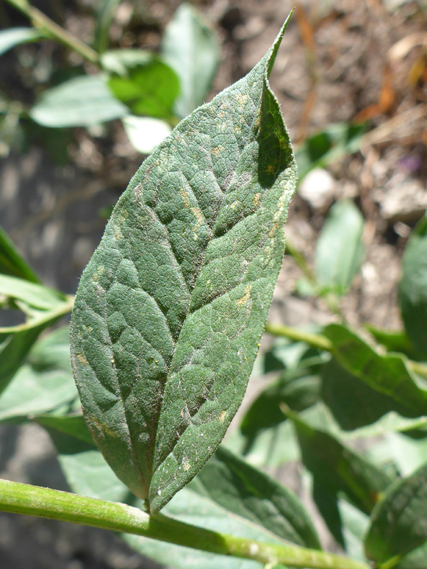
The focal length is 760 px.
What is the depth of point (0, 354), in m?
0.161
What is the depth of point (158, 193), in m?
0.111
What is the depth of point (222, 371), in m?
0.108
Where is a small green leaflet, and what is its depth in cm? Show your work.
Position in the image: (185, 287)
Opposite edges: (128, 485), (287, 22)
Size in pixels = √((287 - 128)² + (485 - 22)²) = 490 px
True size ≈ 7.2 cm
Distance from the camera = focal length · true size / size in pixels = 760 · 7.2 / 490 = 11.2 cm
